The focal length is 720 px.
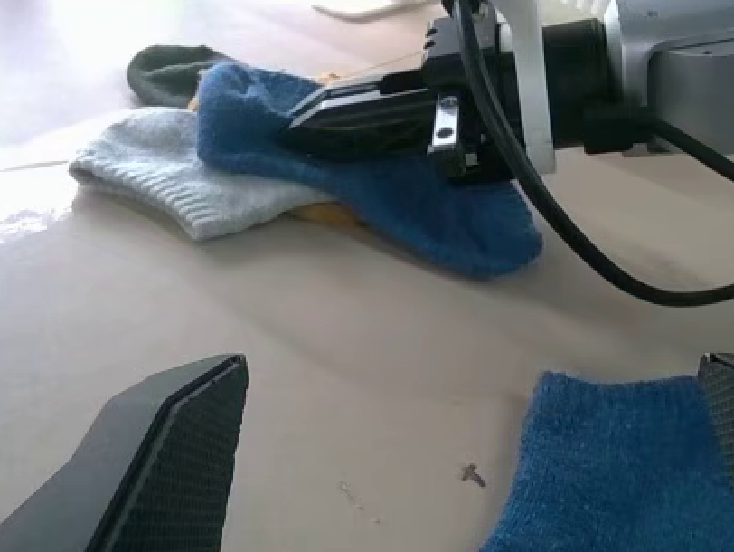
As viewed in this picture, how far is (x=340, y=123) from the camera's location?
0.294m

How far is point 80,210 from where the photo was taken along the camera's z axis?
0.915ft

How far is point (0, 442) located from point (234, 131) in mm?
162

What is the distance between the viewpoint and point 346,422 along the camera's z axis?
0.694 feet

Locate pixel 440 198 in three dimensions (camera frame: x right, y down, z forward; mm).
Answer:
(31, -32, 298)

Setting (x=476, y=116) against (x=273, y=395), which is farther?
(x=476, y=116)

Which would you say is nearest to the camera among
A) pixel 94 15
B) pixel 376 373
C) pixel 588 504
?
pixel 588 504

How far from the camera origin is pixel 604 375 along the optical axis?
0.250 meters

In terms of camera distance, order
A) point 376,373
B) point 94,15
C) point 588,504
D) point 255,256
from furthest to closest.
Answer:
1. point 94,15
2. point 255,256
3. point 376,373
4. point 588,504

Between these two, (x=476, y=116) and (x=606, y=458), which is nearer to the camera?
(x=606, y=458)

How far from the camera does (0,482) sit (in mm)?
174

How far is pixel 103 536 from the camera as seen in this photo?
63 millimetres

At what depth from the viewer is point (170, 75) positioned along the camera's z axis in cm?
37.1

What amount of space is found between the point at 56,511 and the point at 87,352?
162 millimetres

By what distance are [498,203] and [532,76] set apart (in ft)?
0.202

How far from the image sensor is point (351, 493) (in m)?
0.191

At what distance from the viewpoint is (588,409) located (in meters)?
0.226

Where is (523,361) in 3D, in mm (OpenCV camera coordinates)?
(56, 30, 250)

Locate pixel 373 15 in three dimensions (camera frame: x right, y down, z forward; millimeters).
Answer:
(6, -200, 562)

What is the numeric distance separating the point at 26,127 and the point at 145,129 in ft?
0.184

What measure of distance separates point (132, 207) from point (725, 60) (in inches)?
8.74

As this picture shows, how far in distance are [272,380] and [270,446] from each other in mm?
27

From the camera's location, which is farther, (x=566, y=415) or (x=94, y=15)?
(x=94, y=15)
